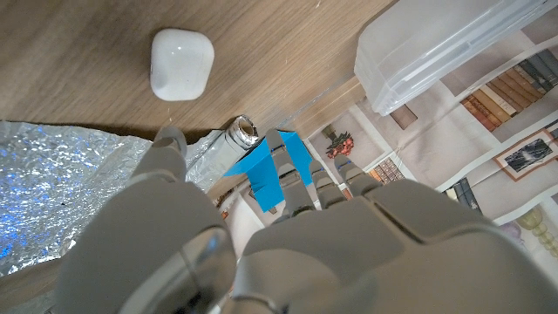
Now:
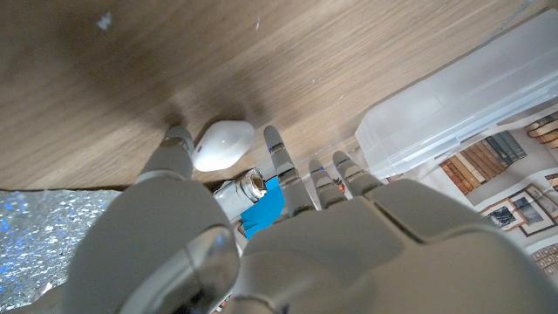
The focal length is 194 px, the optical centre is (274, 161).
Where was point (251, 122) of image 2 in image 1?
[209, 37]
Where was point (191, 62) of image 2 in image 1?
out of view
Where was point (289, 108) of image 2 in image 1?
[251, 19]
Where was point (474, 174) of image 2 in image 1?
[503, 106]
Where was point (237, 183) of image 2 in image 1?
[226, 132]
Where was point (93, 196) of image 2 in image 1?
[63, 134]
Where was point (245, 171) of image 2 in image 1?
[232, 118]
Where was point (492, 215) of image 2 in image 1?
[523, 150]
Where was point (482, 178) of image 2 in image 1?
[513, 110]
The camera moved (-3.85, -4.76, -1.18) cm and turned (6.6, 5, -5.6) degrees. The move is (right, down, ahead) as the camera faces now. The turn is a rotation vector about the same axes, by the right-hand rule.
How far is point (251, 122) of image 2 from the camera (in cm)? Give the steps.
Same point in image 1: (209, 37)
Lens distortion: small, but non-square pixels can throw off triangulation
Depth by eye ≈ 18.1 cm
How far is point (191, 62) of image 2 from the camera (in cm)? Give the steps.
Same point in image 1: out of view, so can't triangulate
Depth by eye ≈ 9.8 cm
